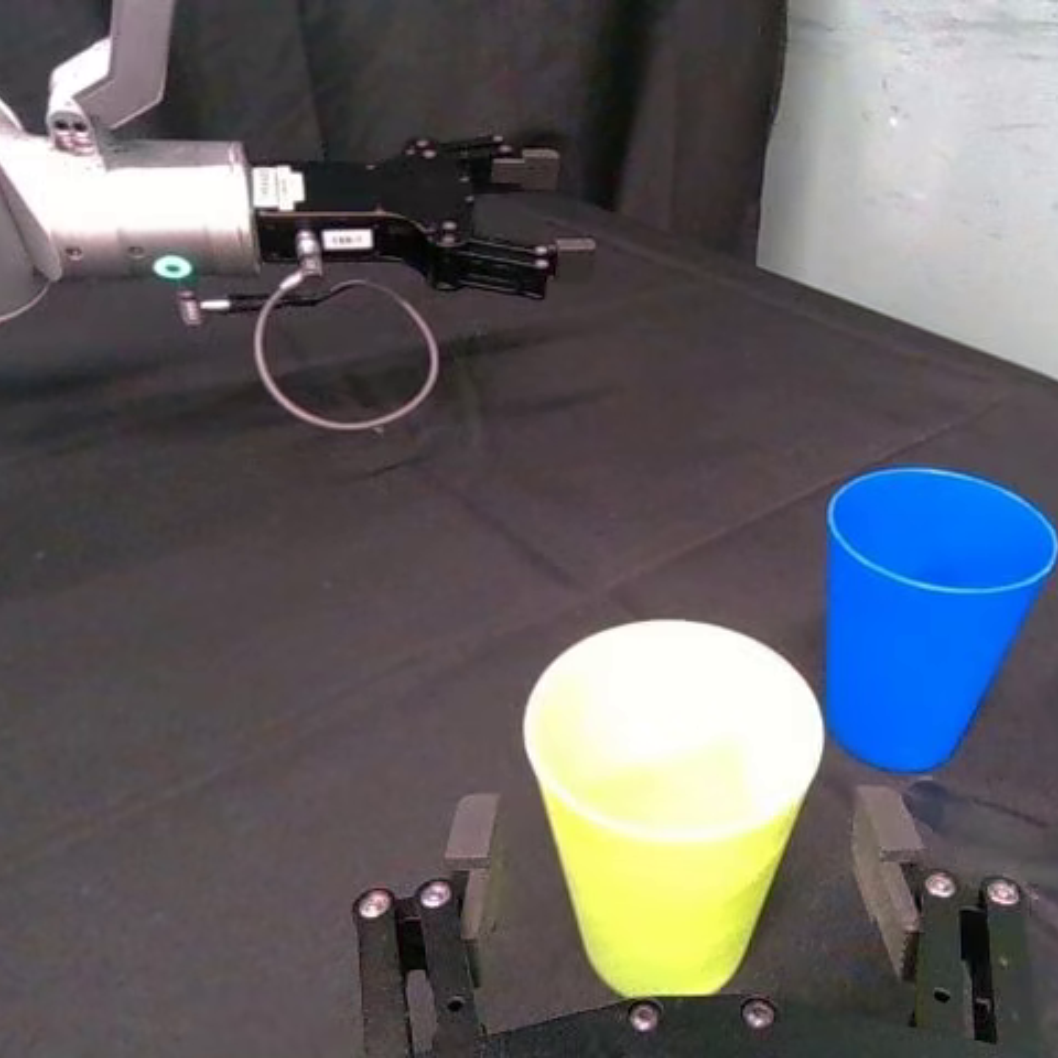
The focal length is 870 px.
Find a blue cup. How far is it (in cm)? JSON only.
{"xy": [940, 556], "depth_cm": 28.4}
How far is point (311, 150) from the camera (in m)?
0.801
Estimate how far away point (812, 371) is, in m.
0.529
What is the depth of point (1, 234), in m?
0.349
